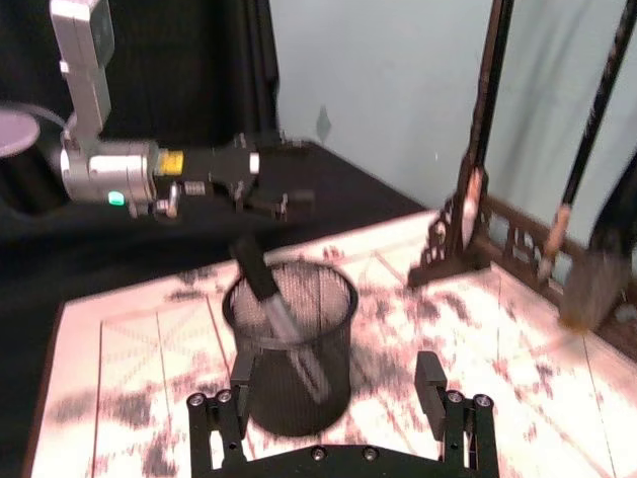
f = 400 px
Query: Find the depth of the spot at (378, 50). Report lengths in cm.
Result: 62
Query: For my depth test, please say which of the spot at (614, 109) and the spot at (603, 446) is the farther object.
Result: spot at (614, 109)
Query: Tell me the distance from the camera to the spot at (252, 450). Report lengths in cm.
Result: 28
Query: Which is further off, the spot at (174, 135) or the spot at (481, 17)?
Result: spot at (174, 135)
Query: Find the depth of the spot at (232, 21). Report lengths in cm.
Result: 93
